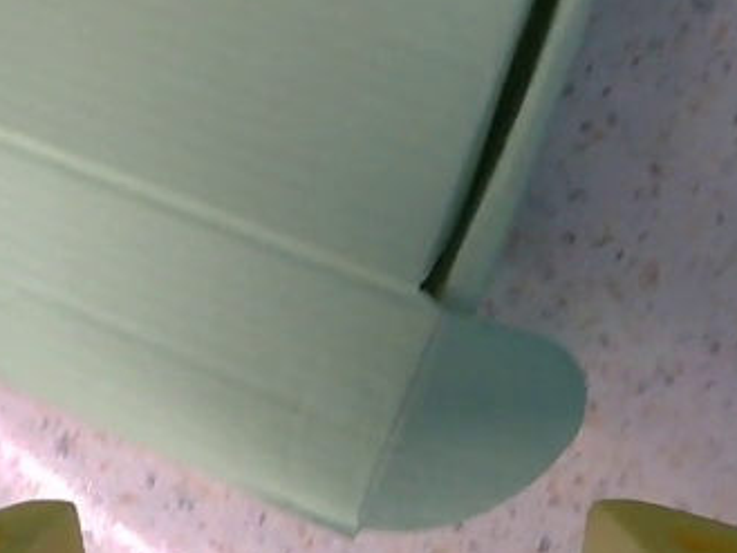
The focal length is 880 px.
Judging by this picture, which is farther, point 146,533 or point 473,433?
point 146,533

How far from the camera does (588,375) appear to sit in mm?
174

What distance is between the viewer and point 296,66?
0.440 feet

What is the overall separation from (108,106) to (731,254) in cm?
11.7

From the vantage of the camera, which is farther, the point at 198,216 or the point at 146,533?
the point at 146,533

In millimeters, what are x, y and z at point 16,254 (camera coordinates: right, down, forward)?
(-58, -4, 141)

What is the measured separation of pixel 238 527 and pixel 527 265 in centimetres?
8.0

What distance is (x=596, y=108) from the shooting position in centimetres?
17.1

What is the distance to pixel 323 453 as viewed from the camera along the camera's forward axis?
0.14 metres

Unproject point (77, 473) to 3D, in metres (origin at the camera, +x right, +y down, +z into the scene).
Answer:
(-0.063, 0.042, 0.188)

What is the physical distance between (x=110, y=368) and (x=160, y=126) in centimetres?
4.0

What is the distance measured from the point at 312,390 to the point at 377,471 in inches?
0.62

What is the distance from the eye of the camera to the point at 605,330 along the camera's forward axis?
0.567 feet

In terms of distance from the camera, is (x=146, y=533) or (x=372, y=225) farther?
(x=146, y=533)

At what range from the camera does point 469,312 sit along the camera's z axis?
135 mm

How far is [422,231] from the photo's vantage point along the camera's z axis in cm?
13.3

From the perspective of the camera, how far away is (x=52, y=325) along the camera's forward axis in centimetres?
14.1

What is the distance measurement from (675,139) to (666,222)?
0.052 ft

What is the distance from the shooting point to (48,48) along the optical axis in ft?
0.45

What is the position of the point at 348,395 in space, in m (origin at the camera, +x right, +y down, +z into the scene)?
(-0.003, 0.018, 0.135)
